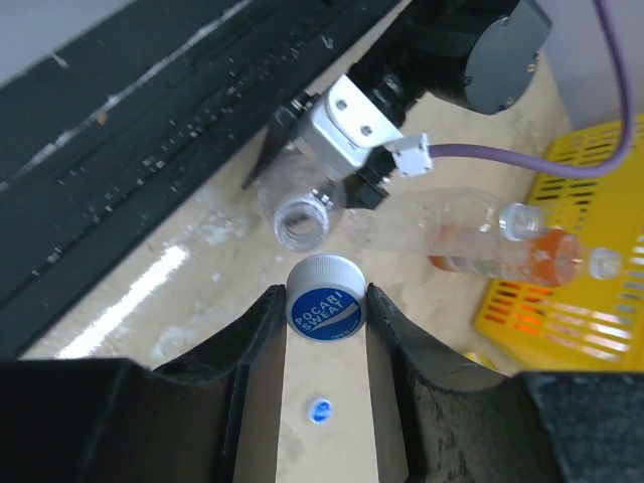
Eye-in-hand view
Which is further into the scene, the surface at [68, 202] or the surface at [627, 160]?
the surface at [627, 160]
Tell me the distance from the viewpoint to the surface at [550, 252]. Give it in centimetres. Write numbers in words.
forty centimetres
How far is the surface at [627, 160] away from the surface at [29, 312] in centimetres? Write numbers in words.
seventy-two centimetres
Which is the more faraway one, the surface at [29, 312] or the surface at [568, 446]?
the surface at [29, 312]
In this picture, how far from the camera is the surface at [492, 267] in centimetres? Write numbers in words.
forty-six centimetres
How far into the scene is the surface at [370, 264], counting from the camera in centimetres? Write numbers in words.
fifty centimetres
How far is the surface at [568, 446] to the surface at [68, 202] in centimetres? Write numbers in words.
thirty-seven centimetres
